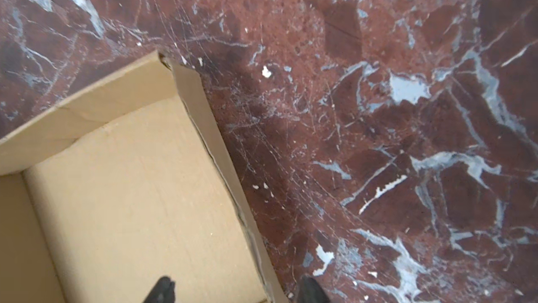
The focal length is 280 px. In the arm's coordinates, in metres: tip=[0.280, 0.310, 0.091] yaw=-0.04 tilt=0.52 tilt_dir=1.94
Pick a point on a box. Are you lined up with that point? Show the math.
Box: pixel (0, 272)
Going straight down, the gripper lands at: (259, 216)
Gap right in the picture ≈ -0.159 m
Gap up in the picture ≈ -0.033 m
Picture right, in the arm's axes = (cos(yaw), sin(yaw)) = (cos(-0.04), sin(-0.04)) = (0.999, -0.040)
Picture up, in the arm's axes = (-sin(yaw), cos(yaw)) = (0.040, 0.999)
Move = gap right * picture right + gap up * picture up = -0.159 * (0.999, -0.040) + (-0.033) * (0.040, 0.999) = (-0.160, -0.027) m
Target = tip + move = (0.280, 0.310) + (-0.160, -0.027) = (0.120, 0.283) m
Length of the move = sqrt((-0.160)^2 + (-0.027)^2) = 0.162 m
Lined up (within 0.02 m)? 0.162 >= 0.02, so no
